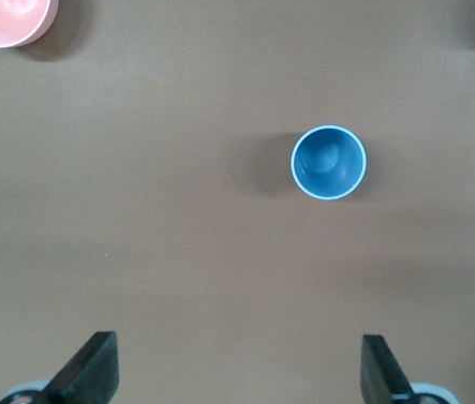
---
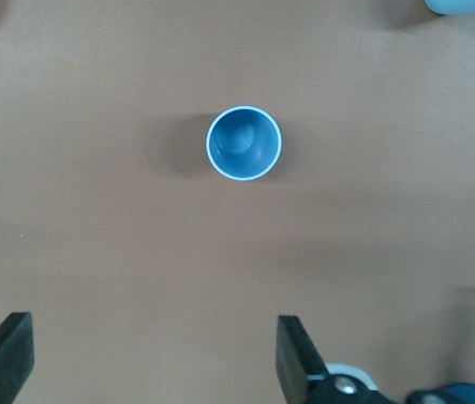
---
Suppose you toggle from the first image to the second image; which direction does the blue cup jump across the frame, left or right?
left
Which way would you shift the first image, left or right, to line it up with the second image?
left
